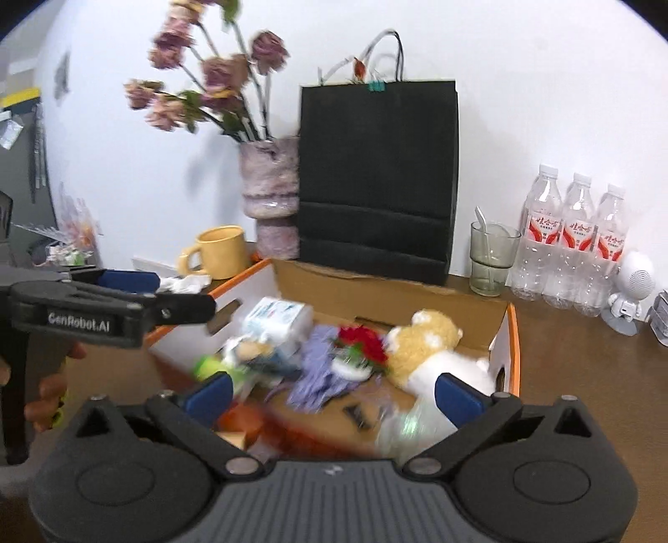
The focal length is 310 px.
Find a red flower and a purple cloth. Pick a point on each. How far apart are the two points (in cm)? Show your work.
Red flower: pixel (360, 336), depth: about 29.4 cm
Purple cloth: pixel (318, 385), depth: about 28.5 cm
Gap across the image: about 6.1 cm
Depth gap = 29.4 - 28.5 = 0.9 cm
Distance = sqrt(gap across the image^2 + depth gap^2) = sqrt(6.1^2 + 0.9^2) = 6.2 cm
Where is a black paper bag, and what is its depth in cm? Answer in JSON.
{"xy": [379, 157], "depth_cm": 41.7}
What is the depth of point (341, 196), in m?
0.473
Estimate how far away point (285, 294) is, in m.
0.461
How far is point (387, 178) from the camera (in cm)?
42.5
